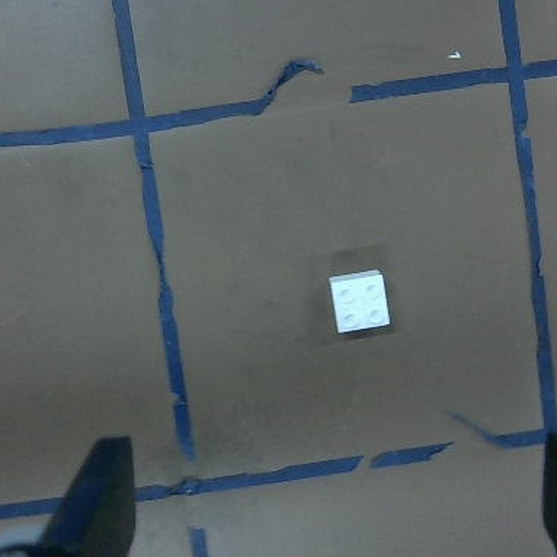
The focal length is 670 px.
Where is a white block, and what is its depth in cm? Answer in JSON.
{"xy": [361, 309], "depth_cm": 41.1}
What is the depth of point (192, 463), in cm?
43.8
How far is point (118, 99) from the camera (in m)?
0.420
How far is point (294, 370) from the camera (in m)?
0.435
